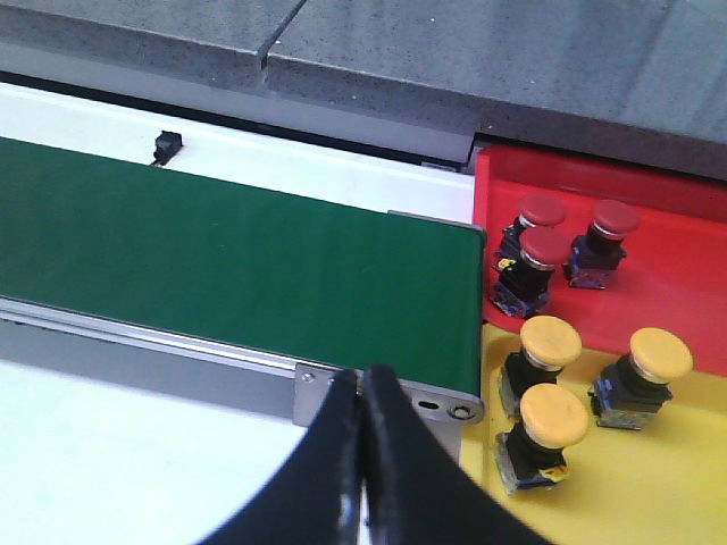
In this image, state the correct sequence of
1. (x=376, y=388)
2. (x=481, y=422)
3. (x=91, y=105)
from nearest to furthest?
1. (x=376, y=388)
2. (x=481, y=422)
3. (x=91, y=105)

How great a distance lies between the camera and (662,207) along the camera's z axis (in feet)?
1.90

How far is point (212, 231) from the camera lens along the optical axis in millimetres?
398

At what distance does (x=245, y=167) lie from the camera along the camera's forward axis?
57.5 cm

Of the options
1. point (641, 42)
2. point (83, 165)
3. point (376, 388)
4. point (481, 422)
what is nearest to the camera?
point (376, 388)

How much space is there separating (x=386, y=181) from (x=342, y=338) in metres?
0.27

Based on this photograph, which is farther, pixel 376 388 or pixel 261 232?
pixel 261 232

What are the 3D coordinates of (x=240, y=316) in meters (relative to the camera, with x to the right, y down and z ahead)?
(-0.074, 0.035, 0.348)

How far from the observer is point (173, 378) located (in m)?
0.39

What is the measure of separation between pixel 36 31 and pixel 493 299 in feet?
1.74

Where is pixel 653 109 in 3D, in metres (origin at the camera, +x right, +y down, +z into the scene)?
(0.284, -0.145, 0.546)

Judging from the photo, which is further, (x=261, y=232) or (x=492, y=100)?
(x=492, y=100)

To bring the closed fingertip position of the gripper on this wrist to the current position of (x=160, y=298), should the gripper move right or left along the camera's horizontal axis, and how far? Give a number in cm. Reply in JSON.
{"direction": "left", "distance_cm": 12.8}

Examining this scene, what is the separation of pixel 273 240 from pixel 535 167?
1.034ft

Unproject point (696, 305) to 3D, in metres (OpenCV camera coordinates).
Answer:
(0.292, 0.040, 0.489)

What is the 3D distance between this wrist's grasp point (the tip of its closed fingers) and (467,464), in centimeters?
24.8

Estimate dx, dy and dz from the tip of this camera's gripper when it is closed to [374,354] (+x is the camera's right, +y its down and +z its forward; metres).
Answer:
(0.006, 0.026, 0.223)

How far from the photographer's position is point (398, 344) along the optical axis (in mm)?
347

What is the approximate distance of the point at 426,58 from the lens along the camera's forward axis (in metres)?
0.58

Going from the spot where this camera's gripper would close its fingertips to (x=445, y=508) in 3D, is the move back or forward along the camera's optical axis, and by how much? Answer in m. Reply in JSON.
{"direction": "back", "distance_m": 0.050}

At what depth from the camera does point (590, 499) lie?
357 mm

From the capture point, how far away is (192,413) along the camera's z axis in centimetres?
37.4

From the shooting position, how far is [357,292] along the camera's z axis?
373mm

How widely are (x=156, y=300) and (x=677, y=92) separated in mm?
545

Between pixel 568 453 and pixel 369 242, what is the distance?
19.7 cm

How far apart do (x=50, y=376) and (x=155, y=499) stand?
12.1 cm
